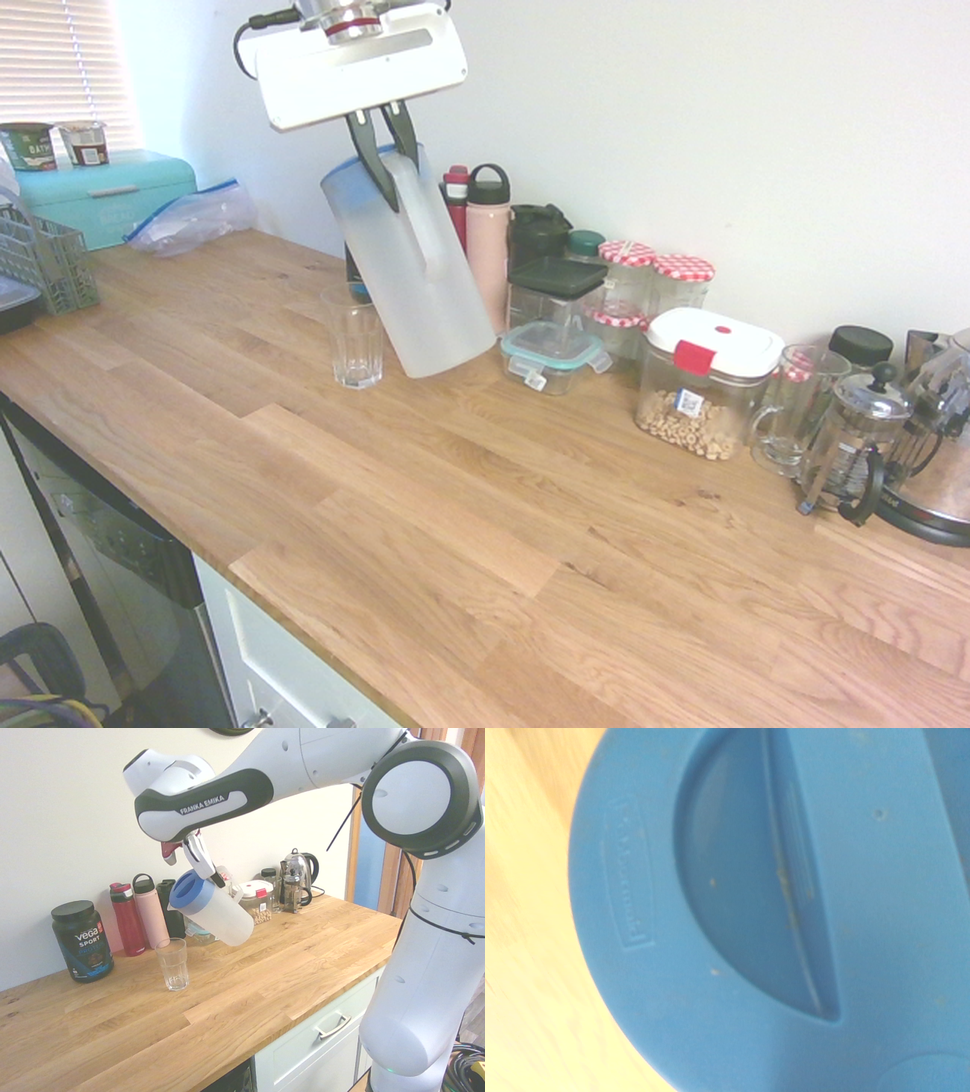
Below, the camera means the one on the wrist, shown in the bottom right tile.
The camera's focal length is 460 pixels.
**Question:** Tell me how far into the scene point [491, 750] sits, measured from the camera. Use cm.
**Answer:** 34.1 centimeters.

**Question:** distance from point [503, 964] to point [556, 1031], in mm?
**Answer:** About 88 millimeters.

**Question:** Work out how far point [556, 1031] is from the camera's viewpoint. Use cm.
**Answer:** It's 45.4 centimeters away.

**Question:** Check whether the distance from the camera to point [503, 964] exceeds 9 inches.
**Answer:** Yes

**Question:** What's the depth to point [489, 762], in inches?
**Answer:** Maybe 13.5 inches.

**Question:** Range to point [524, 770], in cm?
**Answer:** Depth: 35.0 centimeters.

